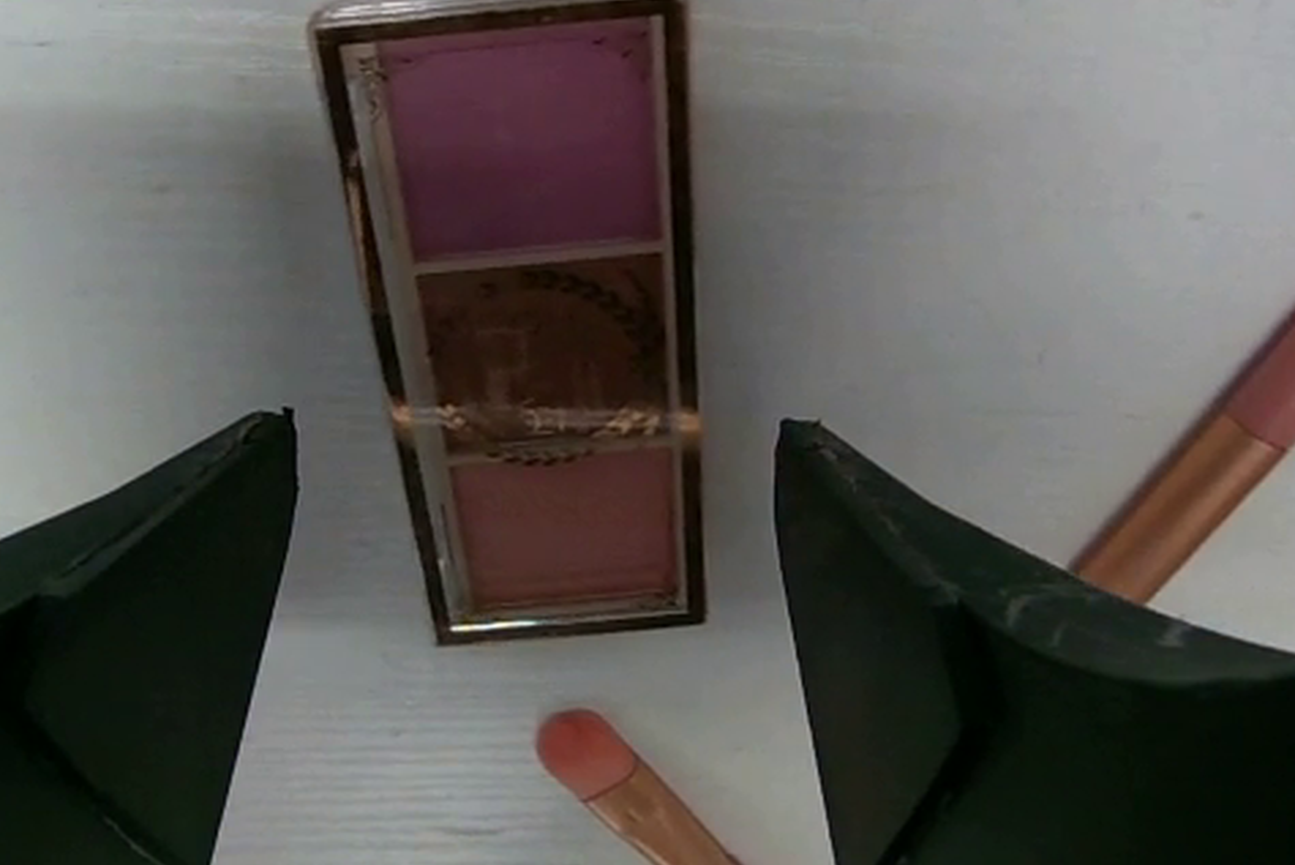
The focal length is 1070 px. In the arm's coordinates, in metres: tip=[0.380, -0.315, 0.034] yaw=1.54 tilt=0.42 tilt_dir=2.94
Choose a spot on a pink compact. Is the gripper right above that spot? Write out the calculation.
Pink compact: at (508, 124)
Where the gripper would land: (526, 387)
Gap right in the picture ≈ -0.002 m
Gap up in the picture ≈ 0.042 m
Picture right, in the arm's axes = (cos(yaw), sin(yaw)) = (cos(1.54), sin(1.54)) = (0.031, 1.000)
Picture up, in the arm's axes = (-sin(yaw), cos(yaw)) = (-1.000, 0.031)
Move = gap right × picture right + gap up × picture up = -0.002 × (0.031, 1.000) + 0.042 × (-1.000, 0.031) = (-0.042, -0.001) m
Goal = tip + move = (0.380, -0.315) + (-0.042, -0.001) = (0.338, -0.316) m
Length of the move = √((-0.042)² + (-0.001)²) = 0.042 m
Lined up (within 0.02 m)? 0.042 ≥ 0.02, so no
